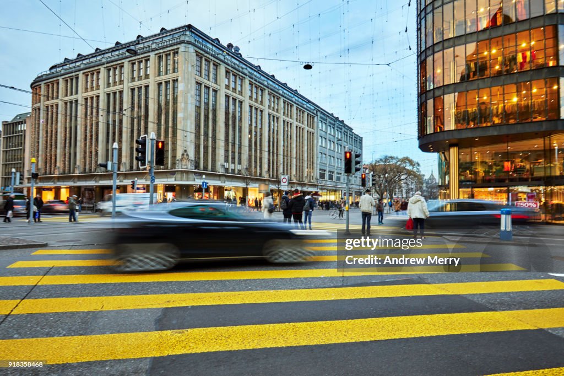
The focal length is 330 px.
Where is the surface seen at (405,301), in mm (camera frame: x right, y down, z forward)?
(1713, 1583, 4609)

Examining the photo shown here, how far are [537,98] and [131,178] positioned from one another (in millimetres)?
41648

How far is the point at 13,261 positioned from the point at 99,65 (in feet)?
150

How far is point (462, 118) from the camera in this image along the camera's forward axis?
87.1 ft

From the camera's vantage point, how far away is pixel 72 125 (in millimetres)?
48031

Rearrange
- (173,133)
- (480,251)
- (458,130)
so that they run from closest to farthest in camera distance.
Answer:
1. (480,251)
2. (458,130)
3. (173,133)

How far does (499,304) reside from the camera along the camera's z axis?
4531 millimetres

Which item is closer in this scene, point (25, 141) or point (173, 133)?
point (173, 133)

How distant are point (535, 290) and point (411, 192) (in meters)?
78.5

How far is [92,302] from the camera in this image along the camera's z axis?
4.54 m

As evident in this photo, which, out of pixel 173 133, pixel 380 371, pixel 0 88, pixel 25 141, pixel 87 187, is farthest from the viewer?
pixel 25 141

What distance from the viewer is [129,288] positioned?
5285 millimetres

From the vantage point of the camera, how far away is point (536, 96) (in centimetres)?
2406

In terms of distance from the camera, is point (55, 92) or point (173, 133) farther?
point (55, 92)

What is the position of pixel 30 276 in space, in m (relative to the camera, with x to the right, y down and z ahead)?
(-4.52, 1.59, 5.94)

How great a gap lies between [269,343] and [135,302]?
2268 mm

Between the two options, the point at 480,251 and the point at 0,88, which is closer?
the point at 480,251

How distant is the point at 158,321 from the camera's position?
12.7ft

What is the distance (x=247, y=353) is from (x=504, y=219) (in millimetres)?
11261

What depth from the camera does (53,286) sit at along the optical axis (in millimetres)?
5332

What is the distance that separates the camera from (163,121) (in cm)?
3912

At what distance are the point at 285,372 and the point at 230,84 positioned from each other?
4630 centimetres

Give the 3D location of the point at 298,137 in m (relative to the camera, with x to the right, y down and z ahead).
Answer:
(3.27, -9.80, 64.38)
